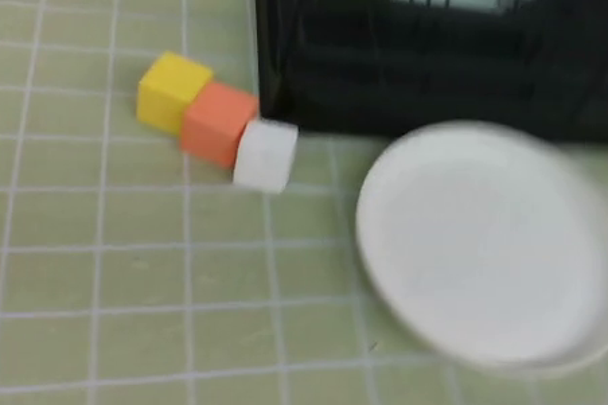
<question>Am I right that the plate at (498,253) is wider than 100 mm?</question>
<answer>Yes.</answer>
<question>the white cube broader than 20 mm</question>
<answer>Yes.</answer>
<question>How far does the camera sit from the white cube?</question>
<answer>~507 mm.</answer>
